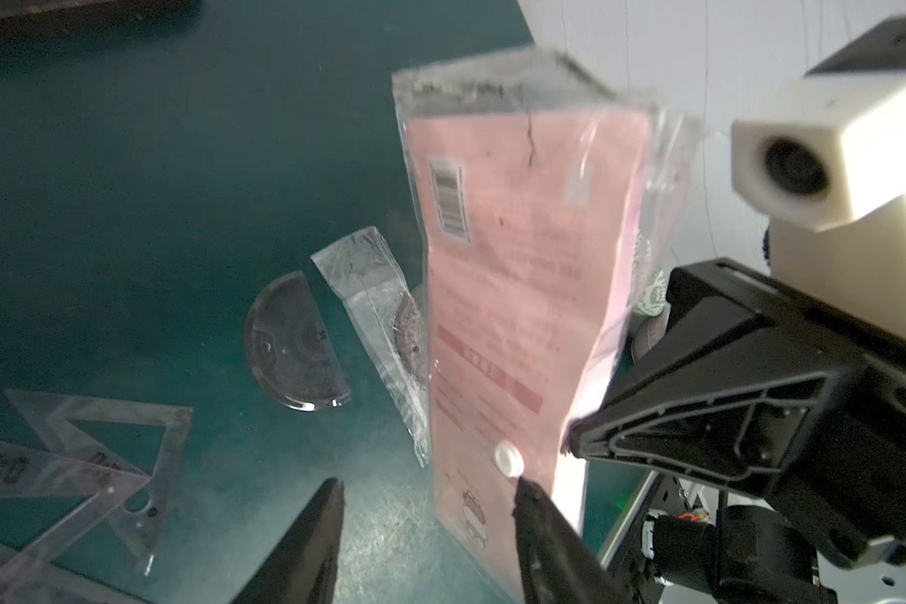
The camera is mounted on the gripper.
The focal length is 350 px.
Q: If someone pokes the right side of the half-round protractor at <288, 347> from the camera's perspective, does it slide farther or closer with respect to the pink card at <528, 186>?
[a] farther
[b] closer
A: [a]
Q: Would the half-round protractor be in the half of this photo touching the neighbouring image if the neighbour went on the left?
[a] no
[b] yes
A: [b]
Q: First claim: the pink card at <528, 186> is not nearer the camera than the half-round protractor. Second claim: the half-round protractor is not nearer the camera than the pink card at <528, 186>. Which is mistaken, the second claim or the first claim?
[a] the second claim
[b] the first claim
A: [b]
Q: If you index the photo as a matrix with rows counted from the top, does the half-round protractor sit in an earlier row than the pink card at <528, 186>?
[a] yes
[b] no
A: [b]
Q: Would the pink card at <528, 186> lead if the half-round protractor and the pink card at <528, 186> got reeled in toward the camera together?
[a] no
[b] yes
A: [b]
